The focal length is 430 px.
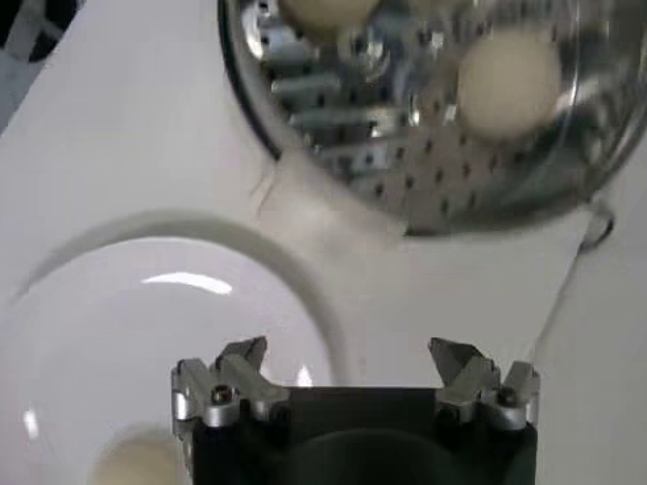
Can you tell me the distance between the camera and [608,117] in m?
0.293

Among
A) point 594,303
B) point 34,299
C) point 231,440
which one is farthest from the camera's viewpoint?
point 594,303

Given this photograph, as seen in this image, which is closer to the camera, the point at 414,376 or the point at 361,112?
the point at 361,112

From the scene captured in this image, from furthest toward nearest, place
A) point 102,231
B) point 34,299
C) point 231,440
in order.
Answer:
point 102,231 > point 34,299 > point 231,440

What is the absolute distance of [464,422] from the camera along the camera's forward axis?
0.487 ft

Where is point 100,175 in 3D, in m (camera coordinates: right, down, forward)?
(-0.209, -0.062, 0.405)

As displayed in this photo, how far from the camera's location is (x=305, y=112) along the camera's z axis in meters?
0.300

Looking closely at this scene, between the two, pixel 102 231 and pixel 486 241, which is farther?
pixel 486 241

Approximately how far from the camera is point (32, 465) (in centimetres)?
38.5

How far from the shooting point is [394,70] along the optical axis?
31.6cm

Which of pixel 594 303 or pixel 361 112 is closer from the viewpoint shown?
pixel 361 112

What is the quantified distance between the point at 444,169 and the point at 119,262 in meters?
0.292

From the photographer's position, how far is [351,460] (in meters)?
0.127

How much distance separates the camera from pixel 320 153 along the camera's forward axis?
0.304m

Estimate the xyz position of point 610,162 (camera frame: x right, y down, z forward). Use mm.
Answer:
(184, -51, 271)

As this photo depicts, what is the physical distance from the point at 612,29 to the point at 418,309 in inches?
11.91

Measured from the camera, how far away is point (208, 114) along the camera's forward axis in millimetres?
426

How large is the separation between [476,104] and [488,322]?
0.280 m

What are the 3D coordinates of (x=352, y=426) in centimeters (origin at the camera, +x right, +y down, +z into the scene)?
(1.0, 6.2, 14.4)

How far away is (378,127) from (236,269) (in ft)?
0.622

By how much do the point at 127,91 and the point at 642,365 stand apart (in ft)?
1.803

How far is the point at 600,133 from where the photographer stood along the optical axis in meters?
0.294

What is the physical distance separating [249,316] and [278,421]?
0.936ft
